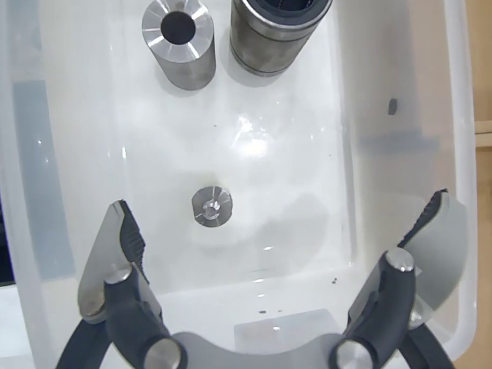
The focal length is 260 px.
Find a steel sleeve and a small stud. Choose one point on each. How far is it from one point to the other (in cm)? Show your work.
Steel sleeve: at (181, 43), depth ≈ 13.9 cm
Small stud: at (212, 206), depth ≈ 14.9 cm
Gap across the image ≈ 9.2 cm
Depth gap = 14.9 - 13.9 = 1.0 cm
Distance = √(gap across the image² + depth gap²) = √(9.2² + 1.0²) = 9.3 cm
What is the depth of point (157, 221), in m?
0.19
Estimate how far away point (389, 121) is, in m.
0.16
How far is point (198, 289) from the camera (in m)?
0.20
